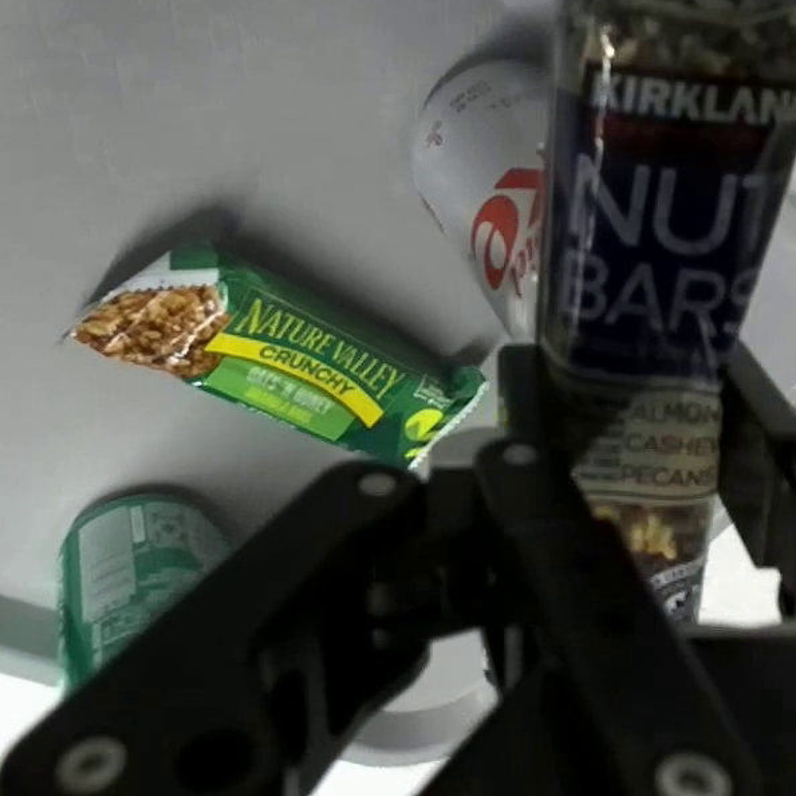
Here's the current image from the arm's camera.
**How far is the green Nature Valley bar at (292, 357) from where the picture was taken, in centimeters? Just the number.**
30.4

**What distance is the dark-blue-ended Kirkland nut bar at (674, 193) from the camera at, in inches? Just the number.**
5.1

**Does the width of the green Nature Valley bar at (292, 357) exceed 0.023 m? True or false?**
true

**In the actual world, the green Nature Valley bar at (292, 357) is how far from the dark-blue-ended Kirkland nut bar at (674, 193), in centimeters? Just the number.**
19.4

